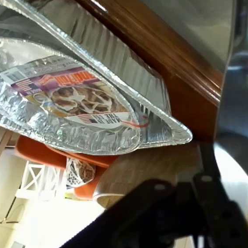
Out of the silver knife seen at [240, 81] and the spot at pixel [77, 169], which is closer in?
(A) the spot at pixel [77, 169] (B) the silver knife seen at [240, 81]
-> B
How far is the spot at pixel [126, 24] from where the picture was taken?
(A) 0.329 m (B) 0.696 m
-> A
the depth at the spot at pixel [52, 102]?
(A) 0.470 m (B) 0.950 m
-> A
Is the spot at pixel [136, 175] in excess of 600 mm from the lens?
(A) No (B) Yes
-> A
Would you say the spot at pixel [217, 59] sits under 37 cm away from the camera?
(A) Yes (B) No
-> B
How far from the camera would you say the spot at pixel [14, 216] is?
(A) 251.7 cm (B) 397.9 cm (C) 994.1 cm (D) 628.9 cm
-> B
